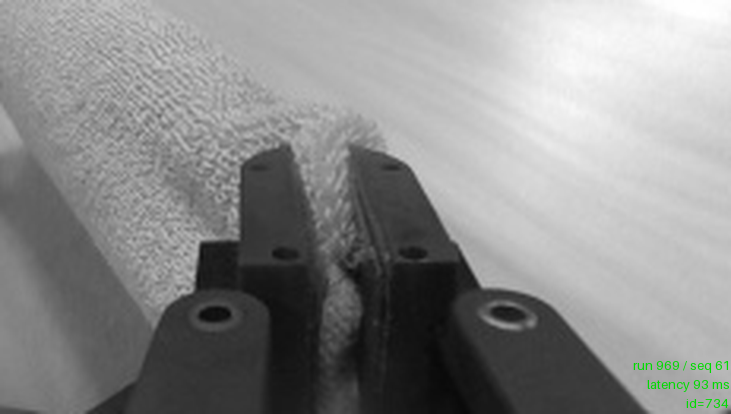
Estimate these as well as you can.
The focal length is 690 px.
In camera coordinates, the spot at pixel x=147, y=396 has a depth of 5.7 cm.
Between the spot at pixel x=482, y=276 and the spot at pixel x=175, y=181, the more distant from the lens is the spot at pixel x=482, y=276.
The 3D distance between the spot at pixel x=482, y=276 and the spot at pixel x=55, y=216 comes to 22.4 cm.
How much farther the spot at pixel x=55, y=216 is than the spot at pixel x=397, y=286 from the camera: 27.6 cm.
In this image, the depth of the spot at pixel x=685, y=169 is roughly 33.9 cm.
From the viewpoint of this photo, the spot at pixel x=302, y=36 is 46.6 cm away.
